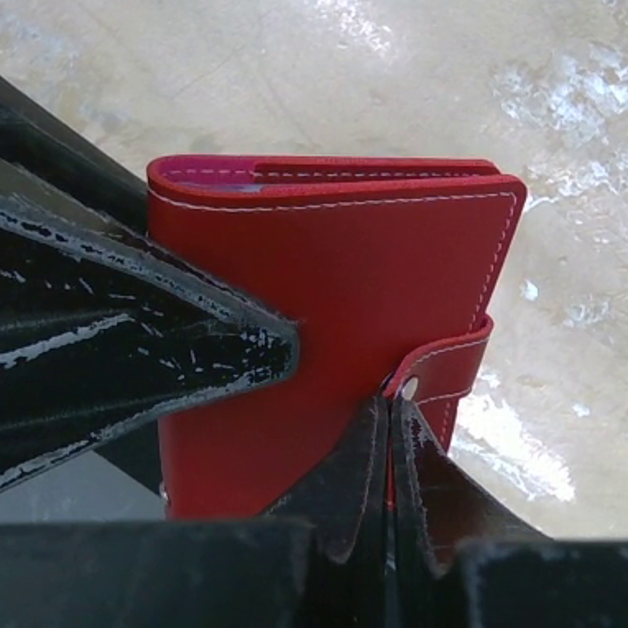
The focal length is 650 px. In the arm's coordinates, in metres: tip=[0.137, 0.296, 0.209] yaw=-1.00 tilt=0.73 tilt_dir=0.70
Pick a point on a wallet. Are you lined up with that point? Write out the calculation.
Wallet: at (378, 252)
Spot straight below the gripper: (439, 314)
Offset right in the image ≈ 0.000 m
Offset up in the image ≈ 0.037 m
Image right, in the arm's axes = (cos(yaw), sin(yaw)) = (cos(-1.00), sin(-1.00)) = (0.540, -0.841)
Image up, in the arm's axes = (-sin(yaw), cos(yaw)) = (0.841, 0.540)
Move = offset right × image right + offset up × image up = 0.000 × (0.540, -0.841) + 0.037 × (0.841, 0.540) = (0.031, 0.020) m
Target = tip + move = (0.137, 0.296) + (0.031, 0.020) = (0.168, 0.316) m
Length of the move = √(0.031² + 0.020²) = 0.037 m
Lined up (within 0.02 m)? 0.037 ≥ 0.02, so no
